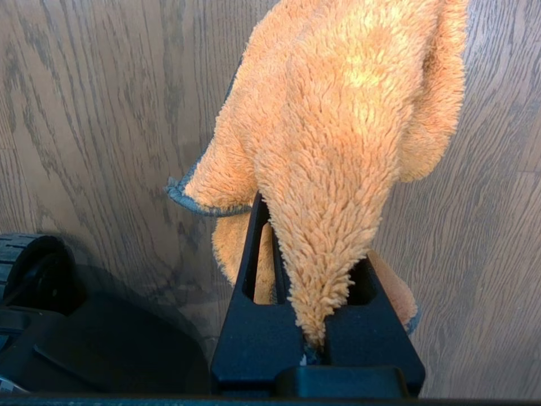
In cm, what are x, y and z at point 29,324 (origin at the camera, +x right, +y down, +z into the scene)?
(-24.1, 12.2, 35.4)

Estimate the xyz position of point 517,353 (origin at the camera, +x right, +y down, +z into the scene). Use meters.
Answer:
(0.344, 0.210, 0.495)

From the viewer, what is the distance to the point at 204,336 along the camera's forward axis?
1.780 ft

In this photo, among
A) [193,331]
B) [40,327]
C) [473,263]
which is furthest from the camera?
[193,331]

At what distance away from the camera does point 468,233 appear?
0.421 m

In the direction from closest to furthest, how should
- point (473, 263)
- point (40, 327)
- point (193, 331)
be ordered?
point (40, 327)
point (473, 263)
point (193, 331)

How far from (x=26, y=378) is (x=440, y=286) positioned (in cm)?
45.6

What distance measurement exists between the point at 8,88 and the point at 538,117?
58.7 centimetres

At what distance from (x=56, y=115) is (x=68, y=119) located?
0.61 inches

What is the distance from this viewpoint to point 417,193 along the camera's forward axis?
0.409 m

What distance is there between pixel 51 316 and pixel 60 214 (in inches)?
6.51

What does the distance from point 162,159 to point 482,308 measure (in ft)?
1.475

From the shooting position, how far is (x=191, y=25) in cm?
37.3

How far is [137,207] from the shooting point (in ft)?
1.544

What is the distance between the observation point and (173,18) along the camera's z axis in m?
0.372

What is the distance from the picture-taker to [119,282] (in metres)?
0.524

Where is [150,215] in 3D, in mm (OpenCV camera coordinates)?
(-157, 17, 474)

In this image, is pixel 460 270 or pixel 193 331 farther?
pixel 193 331

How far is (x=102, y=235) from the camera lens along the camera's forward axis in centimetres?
49.4

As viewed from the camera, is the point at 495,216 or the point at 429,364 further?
the point at 429,364

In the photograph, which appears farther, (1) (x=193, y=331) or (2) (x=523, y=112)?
(1) (x=193, y=331)

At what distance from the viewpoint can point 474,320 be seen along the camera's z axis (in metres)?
0.472

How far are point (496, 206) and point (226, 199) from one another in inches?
15.36
